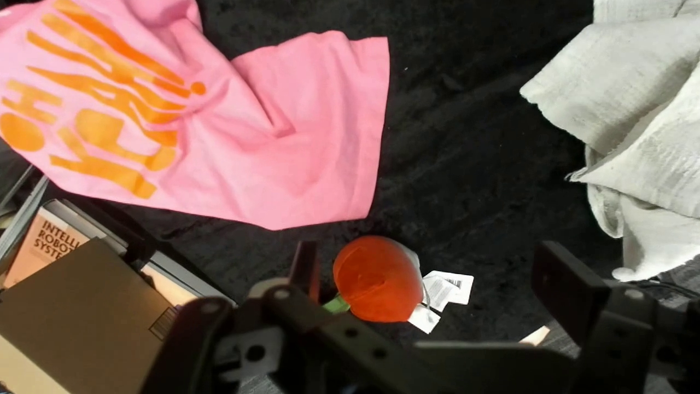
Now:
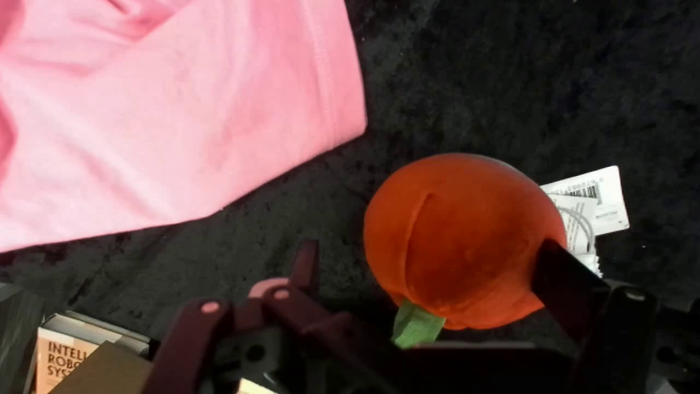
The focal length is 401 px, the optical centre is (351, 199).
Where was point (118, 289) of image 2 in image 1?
[195, 240]
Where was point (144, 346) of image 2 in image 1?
[123, 249]
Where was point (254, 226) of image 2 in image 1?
[287, 236]
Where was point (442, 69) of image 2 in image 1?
[411, 203]
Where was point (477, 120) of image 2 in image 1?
[418, 231]
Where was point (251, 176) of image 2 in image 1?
[303, 221]
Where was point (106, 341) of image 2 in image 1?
[95, 237]
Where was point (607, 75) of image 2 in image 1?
[482, 236]
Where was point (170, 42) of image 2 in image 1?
[292, 150]
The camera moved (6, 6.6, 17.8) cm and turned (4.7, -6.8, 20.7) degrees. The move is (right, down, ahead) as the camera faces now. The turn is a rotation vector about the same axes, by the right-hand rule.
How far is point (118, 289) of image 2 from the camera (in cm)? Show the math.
Match in image 1: (195, 240)
Lens distortion: small
Corrected for the turn = (195, 240) rotated by (-4.7, 6.8, -20.7) degrees = (274, 314)
Shift in x = 274 − 118 = 156 px
Pixels from centre = 274 − 351 = -77 px
Depth = (focal length × move right − pixels from centre × move ahead) / shift = (401 × 6 − (-77) × 17.8) / 156 = (2406 − (-1370.6)) / 156 = 3776.6 / 156 = 24.2 cm
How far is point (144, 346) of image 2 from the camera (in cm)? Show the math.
Match in image 1: (123, 249)
Lens distortion: small
Corrected for the turn = (123, 249) rotated by (-4.7, 6.8, -20.7) degrees = (214, 346)
Shift in x = 214 − 144 = 70 px
Pixels from centre = 214 − 351 = -137 px
Depth = (focal length × move right − pixels from centre × move ahead) / shift = (401 × 6 − (-137) × 17.8) / 70 = (2406 − (-2438.6)) / 70 = 4844.6 / 70 = 69.2 cm
